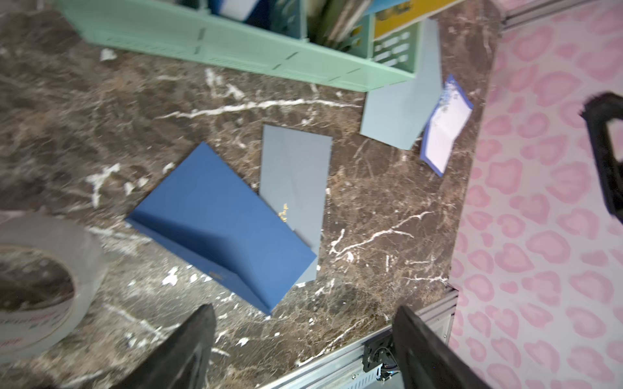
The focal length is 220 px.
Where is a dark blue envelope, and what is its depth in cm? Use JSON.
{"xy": [204, 215], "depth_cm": 25.5}
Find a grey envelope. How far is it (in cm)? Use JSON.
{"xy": [295, 151], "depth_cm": 30.4}
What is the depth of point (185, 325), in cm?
7.9
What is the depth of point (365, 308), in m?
0.456
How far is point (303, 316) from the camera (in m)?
0.371
